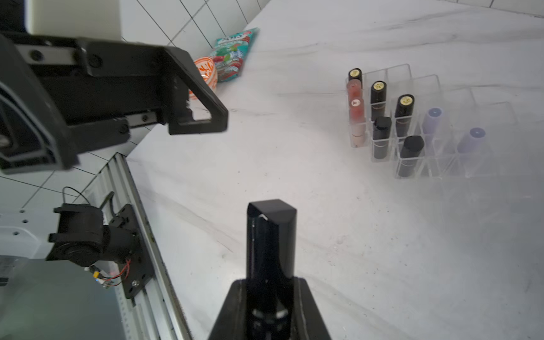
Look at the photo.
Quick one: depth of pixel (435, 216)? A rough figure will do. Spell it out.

twenty-eight centimetres

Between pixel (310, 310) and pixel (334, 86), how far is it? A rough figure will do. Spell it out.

forty-two centimetres

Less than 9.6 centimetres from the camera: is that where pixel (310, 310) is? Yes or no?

yes

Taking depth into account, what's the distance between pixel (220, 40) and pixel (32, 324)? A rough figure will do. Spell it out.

eighty-three centimetres

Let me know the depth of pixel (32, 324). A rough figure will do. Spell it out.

forty-nine centimetres

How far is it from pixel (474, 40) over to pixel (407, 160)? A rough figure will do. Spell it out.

twenty-four centimetres

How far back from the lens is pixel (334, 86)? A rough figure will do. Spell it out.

forty-two centimetres

